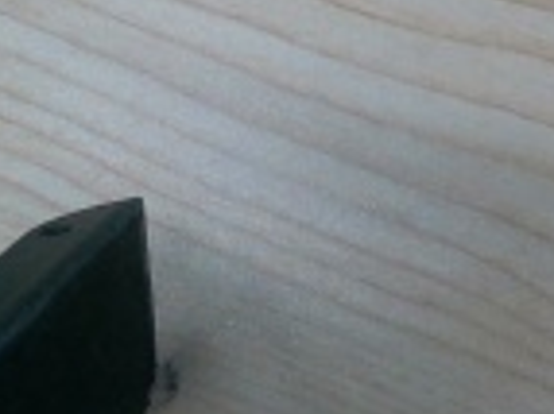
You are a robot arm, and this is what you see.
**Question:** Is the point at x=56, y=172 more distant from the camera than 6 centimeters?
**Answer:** Yes.

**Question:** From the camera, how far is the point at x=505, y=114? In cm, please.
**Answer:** It's roughly 11.5 centimeters from the lens.

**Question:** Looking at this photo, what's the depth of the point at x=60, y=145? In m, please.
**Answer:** Depth: 0.123 meters.

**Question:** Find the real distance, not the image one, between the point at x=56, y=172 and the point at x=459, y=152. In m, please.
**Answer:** 0.055 meters

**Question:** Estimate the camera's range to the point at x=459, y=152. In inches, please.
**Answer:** 4.5 inches from the camera.

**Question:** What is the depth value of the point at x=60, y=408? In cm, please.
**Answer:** Around 7.5 centimeters.

